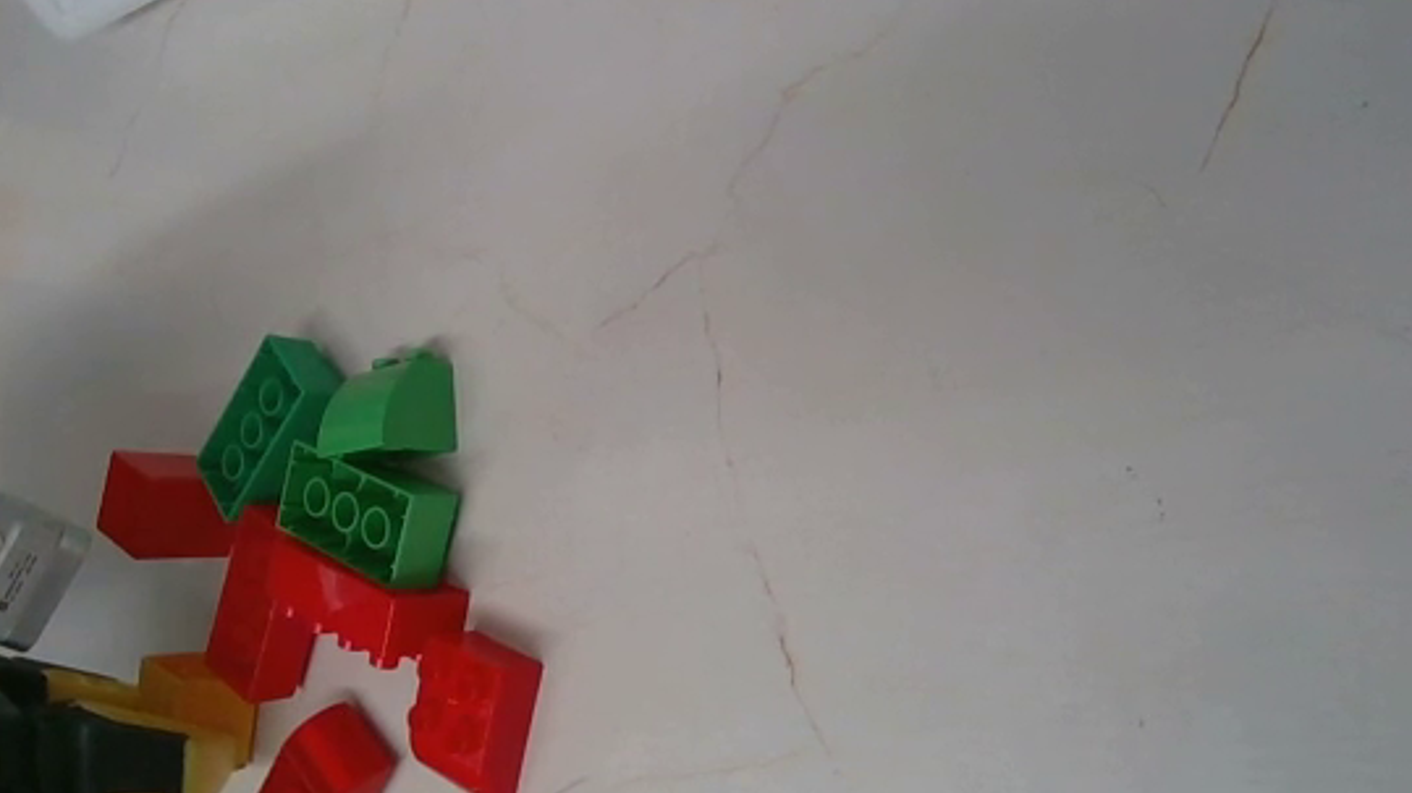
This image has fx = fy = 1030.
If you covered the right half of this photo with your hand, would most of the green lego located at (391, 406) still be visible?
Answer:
yes
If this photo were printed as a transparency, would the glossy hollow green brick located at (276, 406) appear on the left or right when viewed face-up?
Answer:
left
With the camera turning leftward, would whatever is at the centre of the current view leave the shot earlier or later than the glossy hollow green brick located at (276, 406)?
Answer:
earlier
